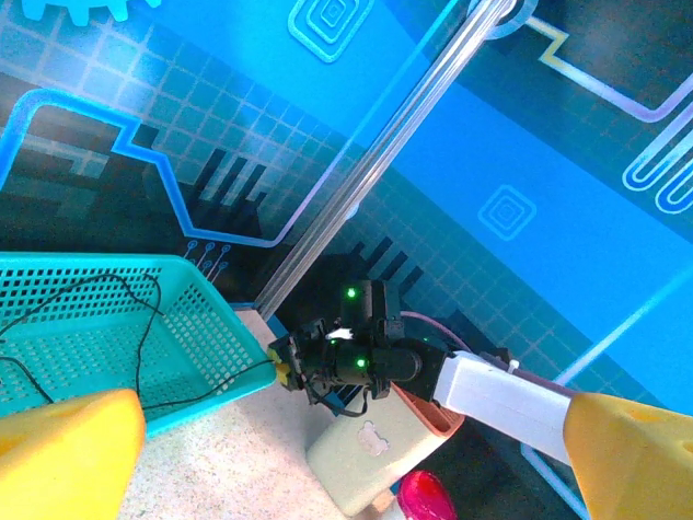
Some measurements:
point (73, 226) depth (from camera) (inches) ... 21.0
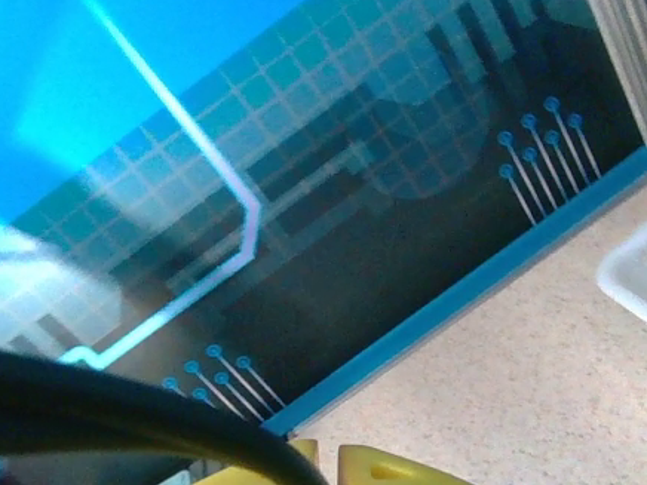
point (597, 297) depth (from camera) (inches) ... 24.4
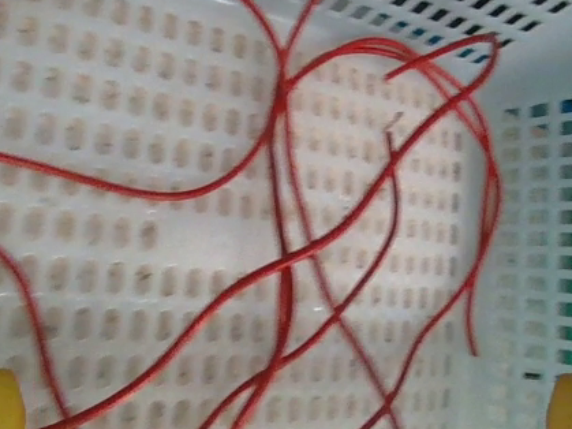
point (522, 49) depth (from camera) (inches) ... 9.5
